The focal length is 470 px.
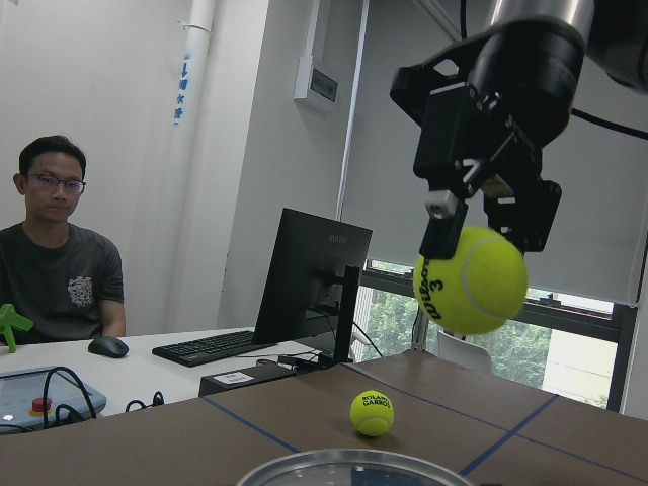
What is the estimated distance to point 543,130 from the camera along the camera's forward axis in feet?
1.08

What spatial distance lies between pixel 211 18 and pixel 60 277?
5.607 feet

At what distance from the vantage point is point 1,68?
2111mm

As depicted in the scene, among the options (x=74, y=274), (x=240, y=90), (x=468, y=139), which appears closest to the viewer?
(x=468, y=139)

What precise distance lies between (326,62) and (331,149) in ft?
1.71

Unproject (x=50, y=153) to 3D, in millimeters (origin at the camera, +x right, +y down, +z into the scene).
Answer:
(-837, -280, 1434)

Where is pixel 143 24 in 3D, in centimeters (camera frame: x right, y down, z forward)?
(-99.2, -121.0, 257.5)

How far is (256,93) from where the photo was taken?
8.032 feet

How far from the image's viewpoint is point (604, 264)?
2.28m

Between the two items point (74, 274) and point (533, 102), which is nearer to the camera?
point (533, 102)

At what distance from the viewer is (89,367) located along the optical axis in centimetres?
112.5

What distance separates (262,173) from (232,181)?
187mm

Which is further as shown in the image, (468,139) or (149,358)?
(149,358)

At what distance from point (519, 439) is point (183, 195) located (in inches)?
87.12

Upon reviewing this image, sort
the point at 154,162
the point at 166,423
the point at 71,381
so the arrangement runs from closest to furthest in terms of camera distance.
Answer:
the point at 166,423, the point at 71,381, the point at 154,162

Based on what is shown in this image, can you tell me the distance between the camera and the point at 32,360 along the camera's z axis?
3.618 feet

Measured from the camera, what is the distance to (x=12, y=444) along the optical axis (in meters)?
0.55

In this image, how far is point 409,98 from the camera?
38.3 centimetres

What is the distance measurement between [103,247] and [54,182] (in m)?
0.31

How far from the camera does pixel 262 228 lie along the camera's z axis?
2.62m

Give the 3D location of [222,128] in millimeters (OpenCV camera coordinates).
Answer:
(-548, -631, 2533)

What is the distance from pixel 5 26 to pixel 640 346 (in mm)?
3132

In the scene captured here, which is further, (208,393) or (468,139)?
(208,393)
